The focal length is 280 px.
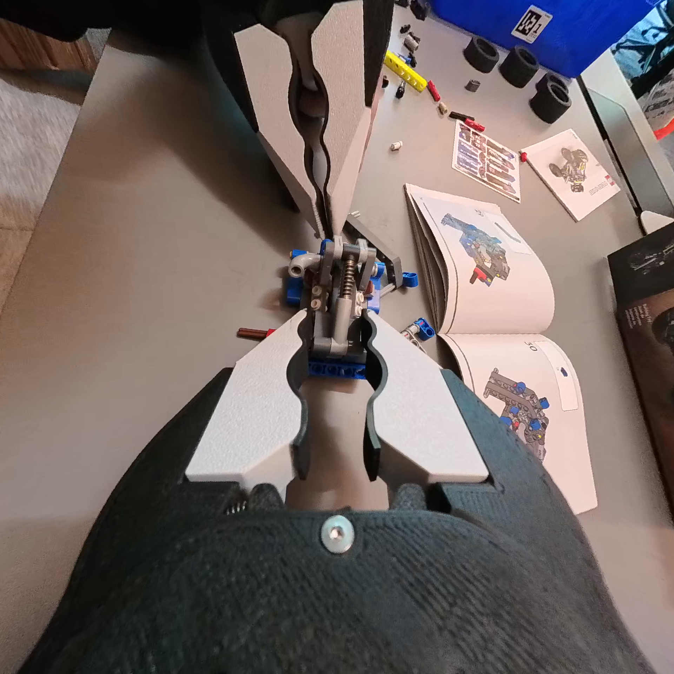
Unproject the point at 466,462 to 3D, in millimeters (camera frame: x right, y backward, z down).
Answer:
(30, -65, 29)

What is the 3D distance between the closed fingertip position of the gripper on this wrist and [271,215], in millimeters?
90

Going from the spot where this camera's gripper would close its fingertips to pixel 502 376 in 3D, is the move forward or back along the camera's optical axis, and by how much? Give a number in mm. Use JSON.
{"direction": "forward", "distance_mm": 39}

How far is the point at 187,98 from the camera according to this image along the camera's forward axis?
0.198m

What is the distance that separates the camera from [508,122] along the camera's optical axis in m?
0.339

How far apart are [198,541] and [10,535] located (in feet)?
0.402

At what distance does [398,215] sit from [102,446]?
0.780 feet

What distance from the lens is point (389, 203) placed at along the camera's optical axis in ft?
0.759

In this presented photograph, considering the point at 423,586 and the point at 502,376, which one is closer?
the point at 423,586

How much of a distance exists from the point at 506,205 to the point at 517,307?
134 mm

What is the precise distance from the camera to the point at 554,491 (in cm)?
6.0

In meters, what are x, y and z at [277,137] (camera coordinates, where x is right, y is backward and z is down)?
(-0.031, -0.147, -0.103)

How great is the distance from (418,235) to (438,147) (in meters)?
0.122

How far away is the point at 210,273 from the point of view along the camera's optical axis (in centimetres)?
16.5

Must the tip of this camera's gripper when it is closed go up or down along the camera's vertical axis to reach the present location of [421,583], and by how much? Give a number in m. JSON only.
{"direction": "down", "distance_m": 0.053}

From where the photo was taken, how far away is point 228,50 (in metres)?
0.138

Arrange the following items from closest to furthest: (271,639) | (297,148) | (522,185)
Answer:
(271,639)
(297,148)
(522,185)

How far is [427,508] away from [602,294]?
1.133 feet

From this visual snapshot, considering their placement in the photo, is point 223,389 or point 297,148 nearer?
point 223,389

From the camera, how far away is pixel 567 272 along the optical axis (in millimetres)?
281

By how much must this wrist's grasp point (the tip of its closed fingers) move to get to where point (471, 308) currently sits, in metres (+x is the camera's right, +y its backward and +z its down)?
(0.096, -0.049, -0.006)

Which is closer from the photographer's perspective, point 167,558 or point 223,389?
point 167,558

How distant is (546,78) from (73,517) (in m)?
0.638

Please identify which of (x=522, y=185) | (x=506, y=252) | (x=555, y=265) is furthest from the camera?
(x=522, y=185)

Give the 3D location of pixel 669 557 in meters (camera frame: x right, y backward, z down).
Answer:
(0.244, -0.207, 0.161)

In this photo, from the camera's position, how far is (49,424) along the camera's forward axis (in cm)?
12.1

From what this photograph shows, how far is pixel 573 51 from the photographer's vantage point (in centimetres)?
41.1
